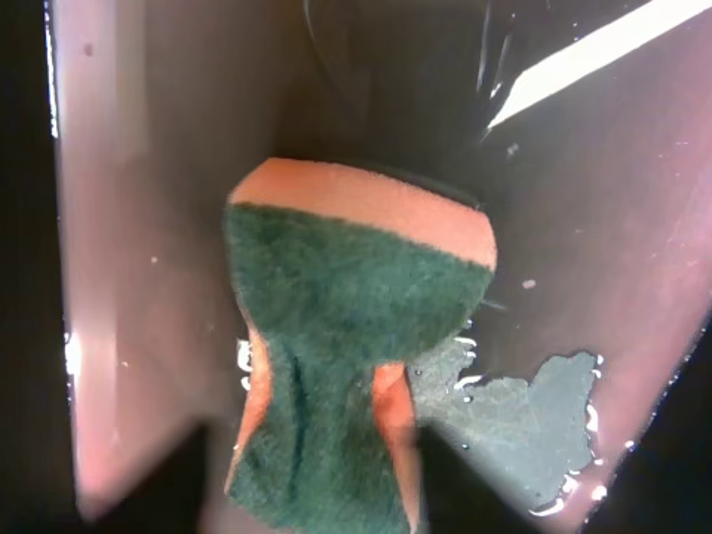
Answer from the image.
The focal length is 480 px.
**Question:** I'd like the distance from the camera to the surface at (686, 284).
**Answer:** 0.120 metres

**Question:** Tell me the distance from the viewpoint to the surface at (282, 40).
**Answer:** 0.108 metres

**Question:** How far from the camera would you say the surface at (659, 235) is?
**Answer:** 0.116 metres

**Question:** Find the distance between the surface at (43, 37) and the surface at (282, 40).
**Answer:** 0.061 metres

